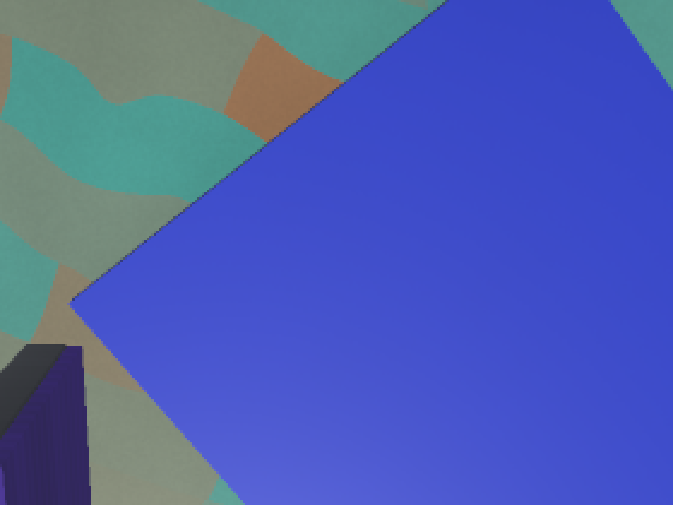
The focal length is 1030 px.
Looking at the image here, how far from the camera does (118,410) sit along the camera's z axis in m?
0.185

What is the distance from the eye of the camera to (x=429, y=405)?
18.0 cm

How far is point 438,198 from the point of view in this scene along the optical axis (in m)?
0.172

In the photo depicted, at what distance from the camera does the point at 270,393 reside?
0.180 meters

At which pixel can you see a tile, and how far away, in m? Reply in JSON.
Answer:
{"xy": [472, 323], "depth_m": 0.177}

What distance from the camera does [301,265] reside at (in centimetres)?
17.4

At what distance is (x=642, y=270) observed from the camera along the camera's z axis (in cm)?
17.5

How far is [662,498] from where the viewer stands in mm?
185
